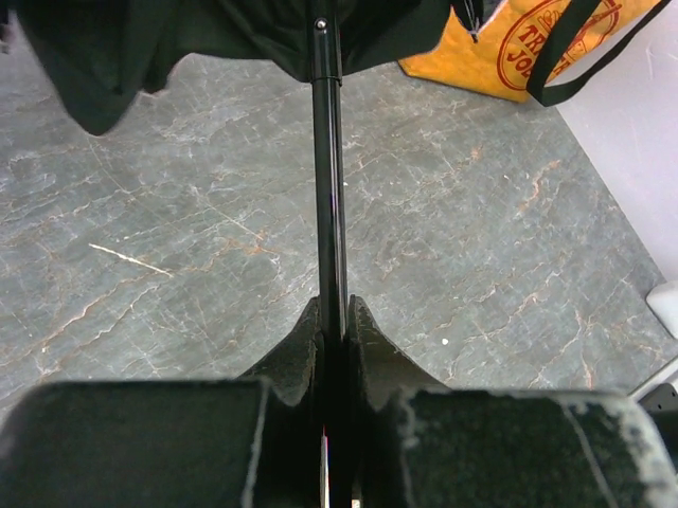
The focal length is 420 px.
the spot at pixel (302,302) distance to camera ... 0.390 meters.
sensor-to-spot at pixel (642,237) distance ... 0.683 meters.
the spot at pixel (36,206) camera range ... 0.331 meters.
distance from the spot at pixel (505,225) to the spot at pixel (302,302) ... 0.313 meters.
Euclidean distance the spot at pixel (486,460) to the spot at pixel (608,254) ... 0.707 meters.
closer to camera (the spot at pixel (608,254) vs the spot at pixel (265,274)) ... The spot at pixel (265,274).
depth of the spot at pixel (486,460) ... 0.031 meters.
